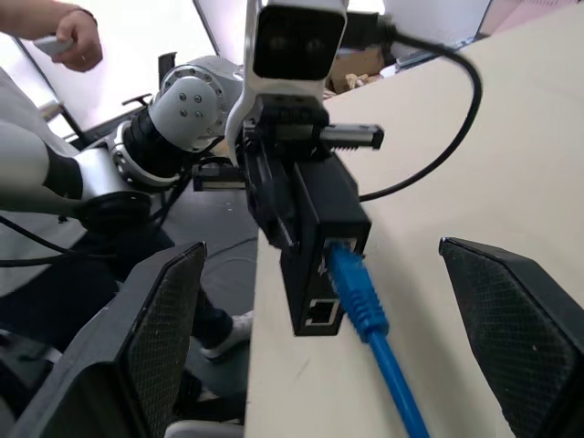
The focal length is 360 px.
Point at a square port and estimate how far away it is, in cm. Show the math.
Location: (323, 310)
Edge pixels: (307, 312), (337, 312)
Span in the image = 337 - 307 = 30 px
Physical span ≈ 1.2 cm
Depth = focal length · physical span / span in the image = 360 · 1.2 / 30 = 14.4 cm
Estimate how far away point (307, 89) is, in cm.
18.9
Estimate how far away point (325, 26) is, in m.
0.156
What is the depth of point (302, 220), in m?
0.132
